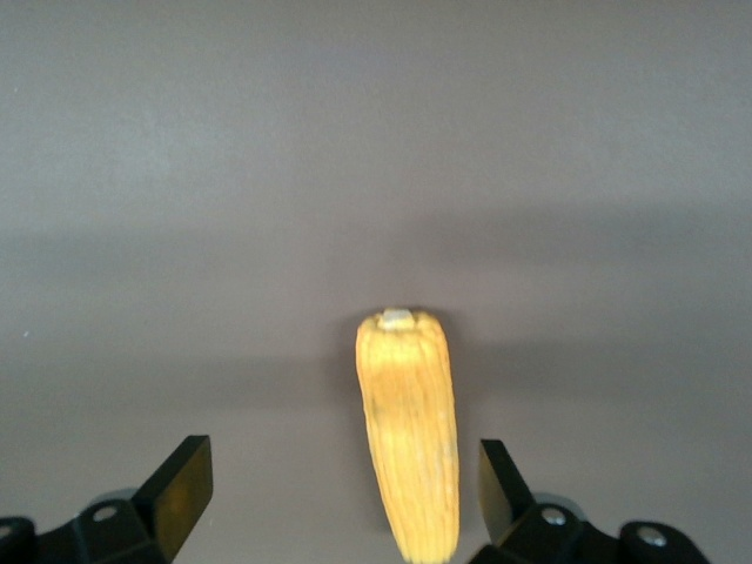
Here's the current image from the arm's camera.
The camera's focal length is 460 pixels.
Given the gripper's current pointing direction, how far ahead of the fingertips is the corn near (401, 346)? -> 6.9 cm or so.
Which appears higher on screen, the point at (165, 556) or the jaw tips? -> The jaw tips are higher in the photo.
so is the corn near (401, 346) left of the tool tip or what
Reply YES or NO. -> NO
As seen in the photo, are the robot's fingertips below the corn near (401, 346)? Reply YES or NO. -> YES.
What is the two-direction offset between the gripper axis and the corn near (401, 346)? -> Move 2.3 cm right and 2.0 cm up.
